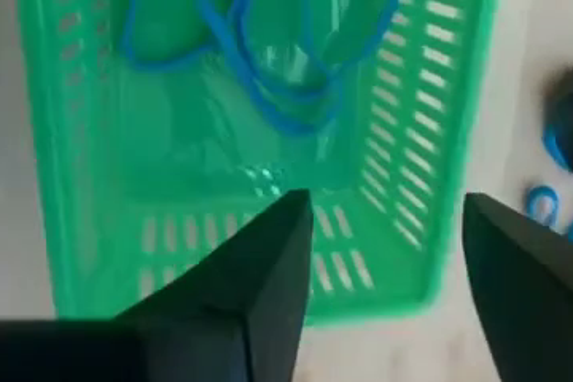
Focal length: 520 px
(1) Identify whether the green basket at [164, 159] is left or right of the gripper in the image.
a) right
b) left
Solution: b
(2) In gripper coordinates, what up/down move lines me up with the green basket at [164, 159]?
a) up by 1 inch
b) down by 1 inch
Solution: b
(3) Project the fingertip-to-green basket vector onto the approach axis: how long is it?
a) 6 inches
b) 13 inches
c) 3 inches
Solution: c
